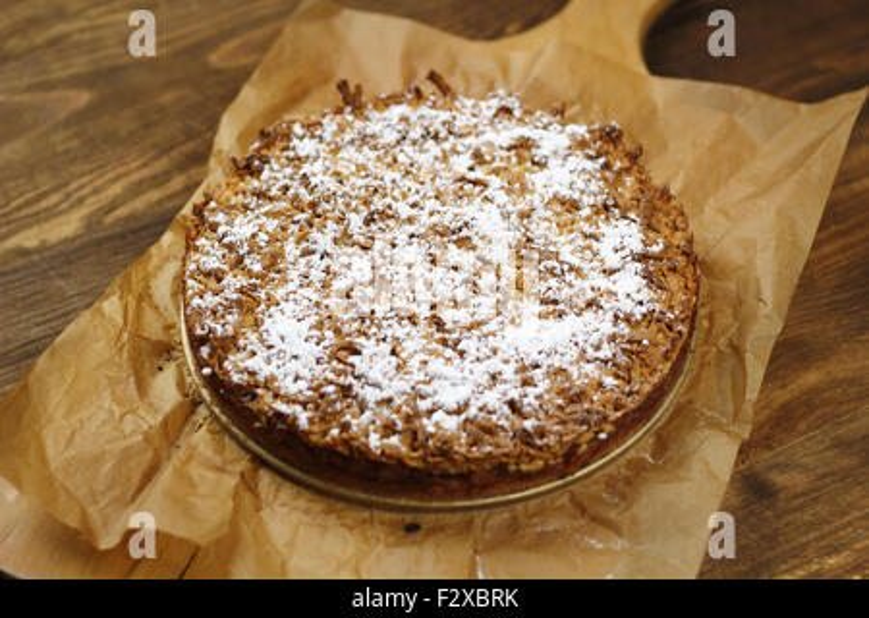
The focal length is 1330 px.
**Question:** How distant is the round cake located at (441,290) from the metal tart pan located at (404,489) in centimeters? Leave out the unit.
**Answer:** 9.9

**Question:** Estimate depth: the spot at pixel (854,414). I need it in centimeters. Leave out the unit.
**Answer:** 64.9

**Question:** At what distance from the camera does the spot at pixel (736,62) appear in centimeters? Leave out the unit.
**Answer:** 83.1

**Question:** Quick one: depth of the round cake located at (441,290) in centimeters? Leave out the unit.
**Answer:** 63.7

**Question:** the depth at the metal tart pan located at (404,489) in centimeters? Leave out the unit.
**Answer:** 60.1

